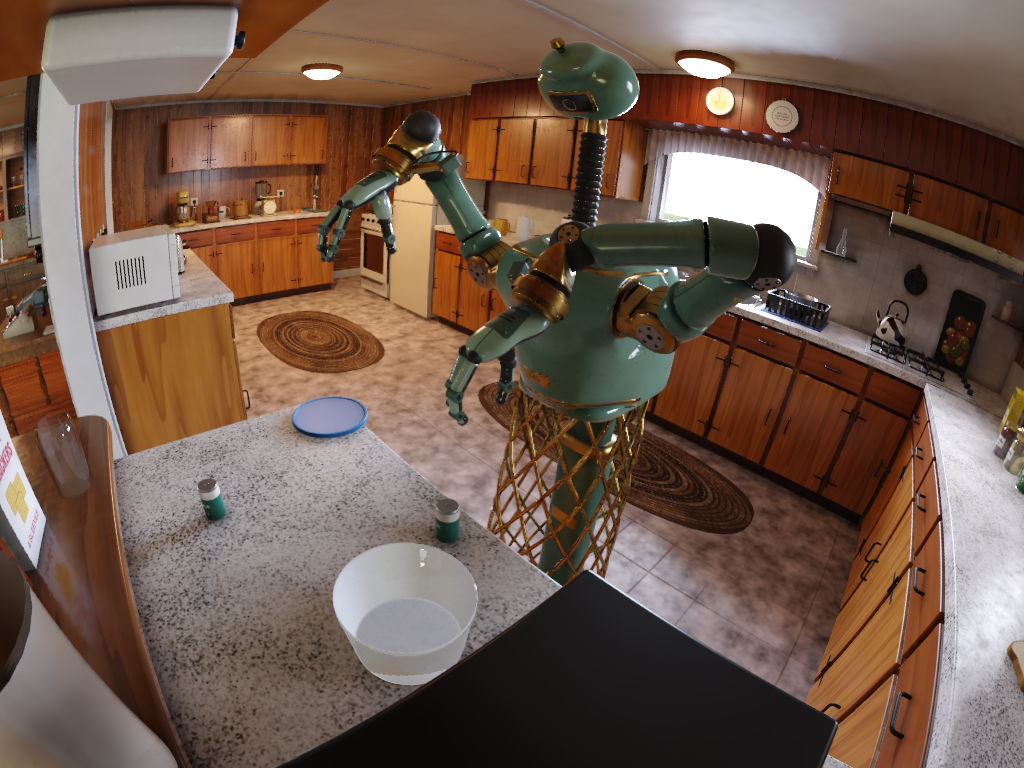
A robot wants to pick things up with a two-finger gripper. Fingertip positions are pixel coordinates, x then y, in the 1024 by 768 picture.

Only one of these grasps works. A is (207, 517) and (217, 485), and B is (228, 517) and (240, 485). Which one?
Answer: A

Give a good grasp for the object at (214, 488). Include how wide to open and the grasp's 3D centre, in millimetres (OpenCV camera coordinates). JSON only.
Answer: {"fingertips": [[195, 505], [228, 496]], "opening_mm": 53, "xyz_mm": [-439, 171, 575]}

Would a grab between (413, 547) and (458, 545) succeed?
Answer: No

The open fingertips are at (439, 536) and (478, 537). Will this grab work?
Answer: No

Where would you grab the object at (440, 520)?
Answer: [[428, 521], [466, 522]]

